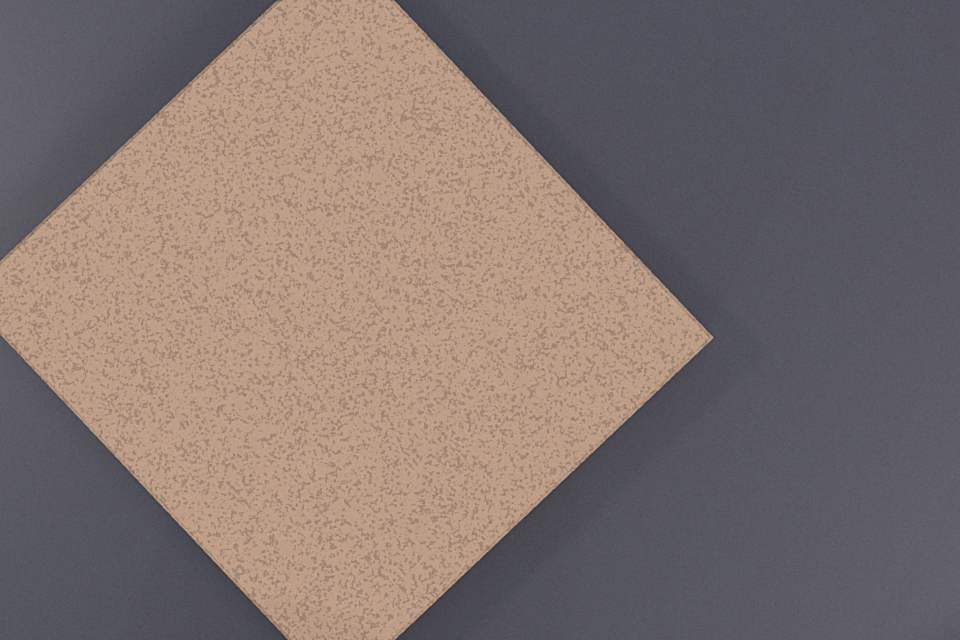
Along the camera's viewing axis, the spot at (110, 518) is 0.461 metres out.
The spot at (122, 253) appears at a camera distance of 0.439 metres.
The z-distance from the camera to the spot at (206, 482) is 0.439 metres.
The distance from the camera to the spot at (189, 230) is 0.439 metres.
